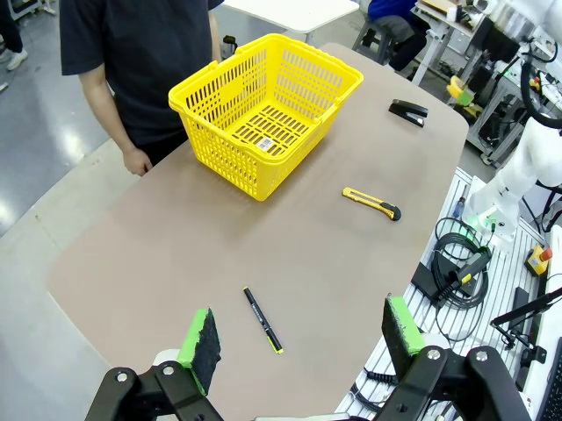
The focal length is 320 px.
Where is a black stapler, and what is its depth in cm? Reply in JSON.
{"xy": [410, 111], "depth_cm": 85.6}
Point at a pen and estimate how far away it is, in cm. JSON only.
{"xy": [274, 341], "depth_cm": 52.3}
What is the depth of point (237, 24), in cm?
261.0
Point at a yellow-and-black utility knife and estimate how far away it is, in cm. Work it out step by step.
Position in the image: (389, 210)
Endpoints: (344, 188), (400, 216)
Apparent size = sqrt((400 - 344)^2 + (216 - 188)^2) = 63 px
Real size ≈ 14.3 cm
Depth = focal length * real size / apparent size = 320 * 14.3 / 63 = 72.6 cm
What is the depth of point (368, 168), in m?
0.76
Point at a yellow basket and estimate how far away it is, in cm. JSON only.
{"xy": [256, 110], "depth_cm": 79.2}
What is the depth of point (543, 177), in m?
0.62
